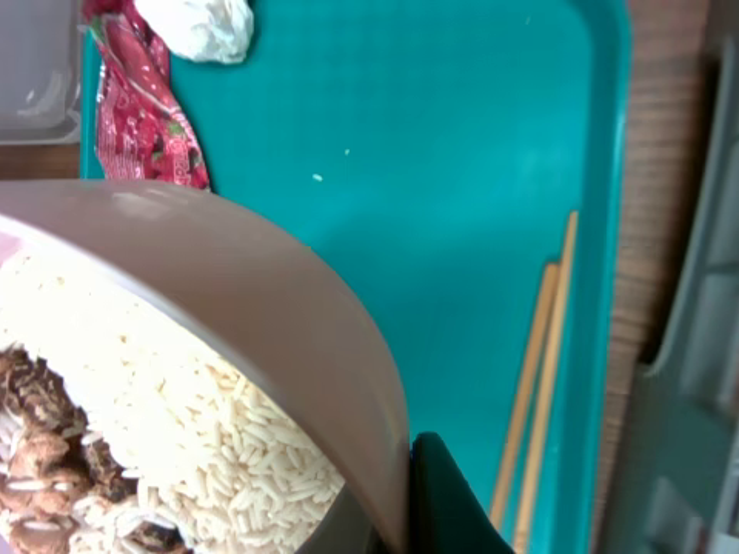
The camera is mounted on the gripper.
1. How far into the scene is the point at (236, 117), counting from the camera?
29.2 cm
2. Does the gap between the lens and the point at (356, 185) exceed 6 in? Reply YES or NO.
YES
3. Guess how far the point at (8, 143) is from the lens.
33.3 cm
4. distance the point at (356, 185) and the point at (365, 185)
0.5 cm
